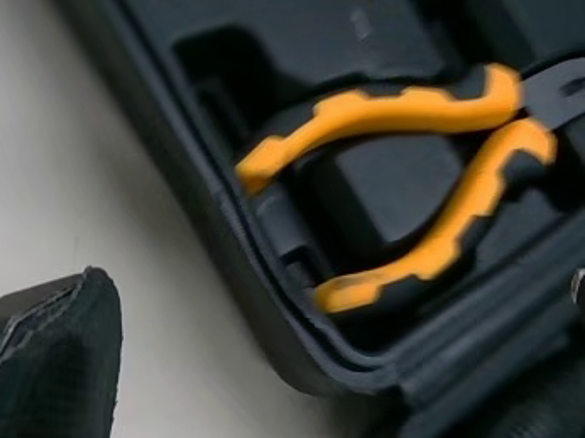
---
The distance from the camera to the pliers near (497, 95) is 19.4 centimeters.
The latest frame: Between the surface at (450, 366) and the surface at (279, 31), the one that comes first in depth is the surface at (450, 366).
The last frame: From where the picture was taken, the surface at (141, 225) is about 16.4 centimeters away.
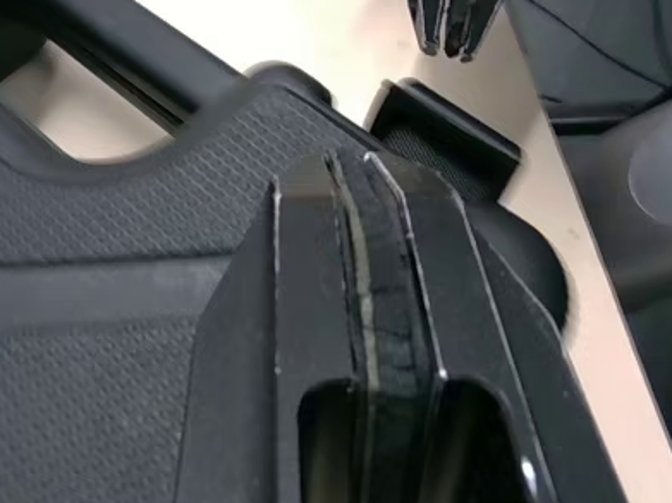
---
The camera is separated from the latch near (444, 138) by 14.8 centimeters.
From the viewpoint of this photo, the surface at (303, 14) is 24.6 centimeters away.
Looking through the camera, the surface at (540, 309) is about 6.8 centimeters away.
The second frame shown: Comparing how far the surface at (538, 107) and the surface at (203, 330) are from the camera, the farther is the surface at (538, 107).
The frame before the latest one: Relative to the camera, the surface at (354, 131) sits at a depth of 17.5 centimeters.
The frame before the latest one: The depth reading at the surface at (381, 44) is 19.0 centimeters.
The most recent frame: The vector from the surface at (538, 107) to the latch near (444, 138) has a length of 7.6 centimeters.
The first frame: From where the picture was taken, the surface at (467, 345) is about 15.9 centimeters away.
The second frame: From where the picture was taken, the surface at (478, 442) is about 5.9 centimeters away.
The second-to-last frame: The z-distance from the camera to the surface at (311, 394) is 16.0 centimeters.
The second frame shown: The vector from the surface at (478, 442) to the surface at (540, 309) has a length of 1.6 centimeters.
